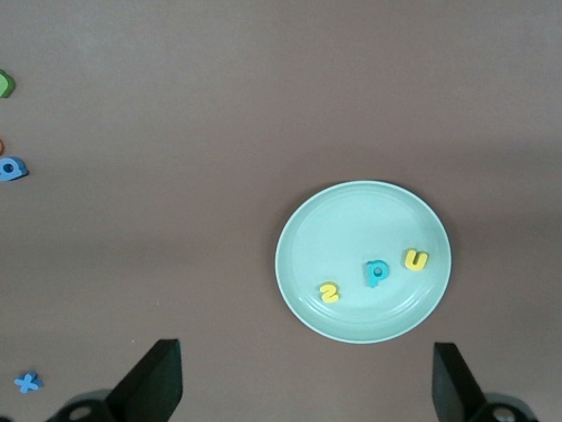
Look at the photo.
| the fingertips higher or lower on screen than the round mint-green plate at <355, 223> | lower |
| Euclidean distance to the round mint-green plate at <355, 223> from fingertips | 13.1 inches |
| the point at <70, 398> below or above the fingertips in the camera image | below |
